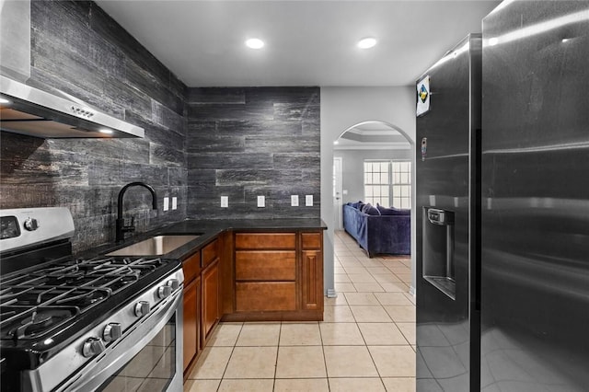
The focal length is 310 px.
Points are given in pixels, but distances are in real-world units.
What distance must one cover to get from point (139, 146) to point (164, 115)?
638 millimetres

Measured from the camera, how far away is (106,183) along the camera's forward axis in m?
2.17

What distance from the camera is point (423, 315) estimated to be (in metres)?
1.60

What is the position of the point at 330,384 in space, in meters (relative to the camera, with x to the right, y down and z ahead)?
(0.24, 1.27, 2.11)

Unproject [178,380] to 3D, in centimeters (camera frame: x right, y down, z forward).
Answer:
(-63, 100, 169)

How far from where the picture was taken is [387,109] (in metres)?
3.83

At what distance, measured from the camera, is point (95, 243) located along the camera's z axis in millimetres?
2035

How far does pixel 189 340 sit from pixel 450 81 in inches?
82.8

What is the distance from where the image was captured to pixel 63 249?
1.64 m

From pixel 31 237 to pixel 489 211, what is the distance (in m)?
1.90

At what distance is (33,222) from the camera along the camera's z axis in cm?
145

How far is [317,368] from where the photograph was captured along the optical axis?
2.29 metres

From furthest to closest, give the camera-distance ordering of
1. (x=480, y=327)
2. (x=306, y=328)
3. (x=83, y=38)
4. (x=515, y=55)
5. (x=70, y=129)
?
(x=306, y=328), (x=83, y=38), (x=70, y=129), (x=480, y=327), (x=515, y=55)

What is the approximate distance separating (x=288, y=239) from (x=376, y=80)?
6.90 feet

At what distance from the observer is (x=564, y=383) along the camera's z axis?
761 mm

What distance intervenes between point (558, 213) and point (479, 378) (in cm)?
77

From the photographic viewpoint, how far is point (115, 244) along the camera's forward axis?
2.12 meters

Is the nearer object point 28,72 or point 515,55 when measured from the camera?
point 515,55

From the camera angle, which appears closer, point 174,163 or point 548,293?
point 548,293

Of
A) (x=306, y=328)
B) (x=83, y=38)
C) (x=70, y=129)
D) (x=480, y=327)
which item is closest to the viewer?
(x=480, y=327)

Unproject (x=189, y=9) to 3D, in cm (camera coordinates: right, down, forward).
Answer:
(-73, -128, 216)

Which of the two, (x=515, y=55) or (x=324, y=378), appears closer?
(x=515, y=55)

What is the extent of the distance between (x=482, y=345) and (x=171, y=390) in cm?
147
